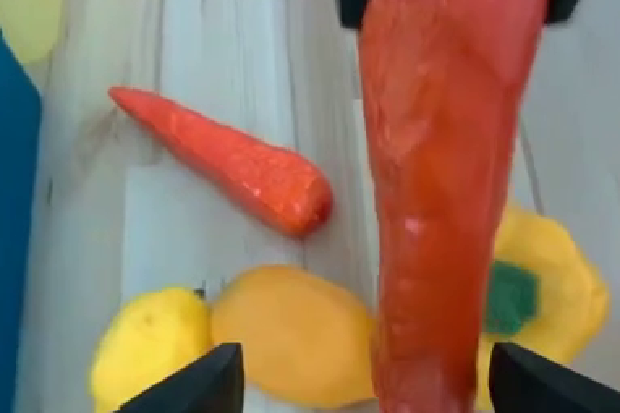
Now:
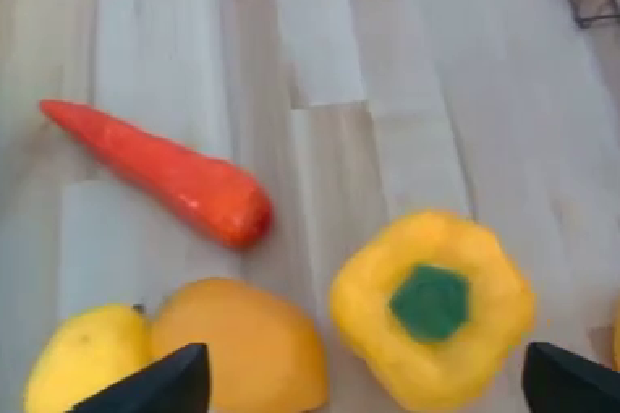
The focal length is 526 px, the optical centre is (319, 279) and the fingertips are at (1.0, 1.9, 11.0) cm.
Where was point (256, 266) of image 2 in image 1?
[315, 253]
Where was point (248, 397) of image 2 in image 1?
[303, 383]
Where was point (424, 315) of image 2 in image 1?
[492, 309]
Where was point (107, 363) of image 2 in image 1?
[169, 346]
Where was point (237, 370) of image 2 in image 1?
[295, 356]
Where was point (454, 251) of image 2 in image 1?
[523, 246]
